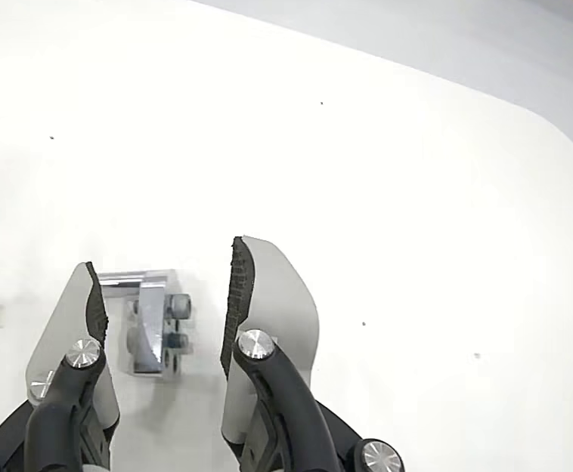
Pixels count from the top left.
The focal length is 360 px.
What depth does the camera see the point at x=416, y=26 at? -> 165.9 cm
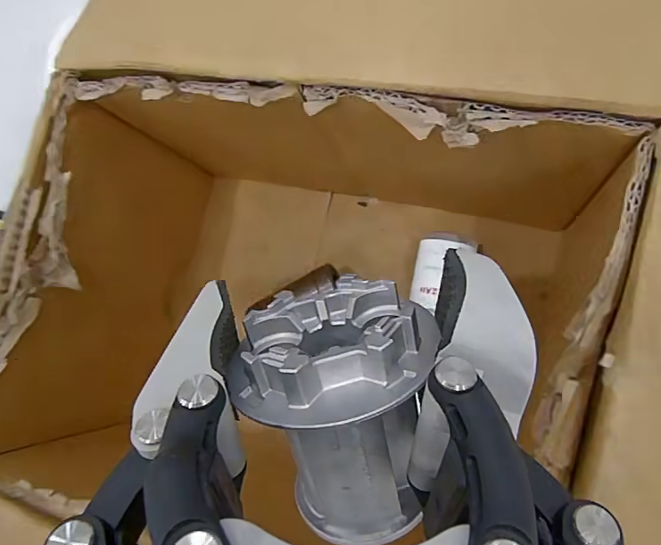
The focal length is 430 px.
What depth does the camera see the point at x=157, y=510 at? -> 7.0 cm
